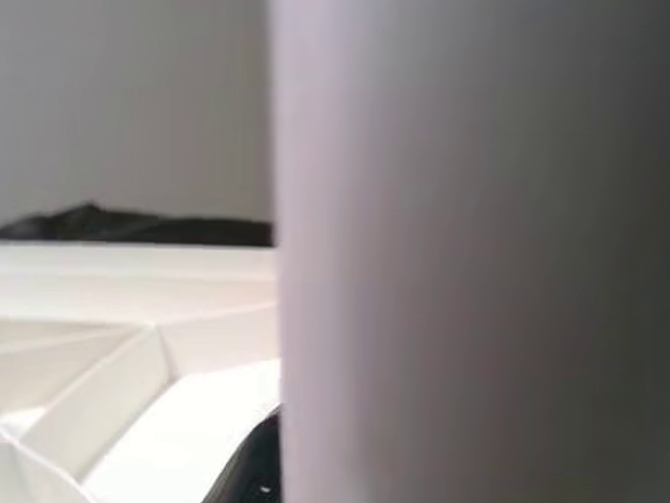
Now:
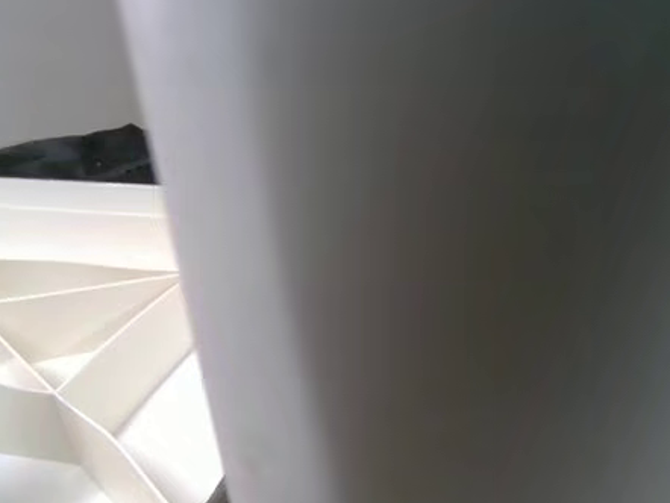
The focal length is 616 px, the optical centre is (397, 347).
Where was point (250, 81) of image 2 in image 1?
out of view
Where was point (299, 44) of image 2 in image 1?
out of view
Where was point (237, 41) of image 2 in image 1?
out of view
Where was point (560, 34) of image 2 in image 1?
out of view
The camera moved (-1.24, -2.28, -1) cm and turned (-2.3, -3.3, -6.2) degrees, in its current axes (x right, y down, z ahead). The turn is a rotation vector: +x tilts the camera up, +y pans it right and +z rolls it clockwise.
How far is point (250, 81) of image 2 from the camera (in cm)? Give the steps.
Same point in image 1: out of view, so can't triangulate
Depth by eye ≈ 4.3 cm
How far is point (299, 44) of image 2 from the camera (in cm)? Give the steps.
Same point in image 1: out of view, so can't triangulate
Depth by eye ≈ 4.1 cm
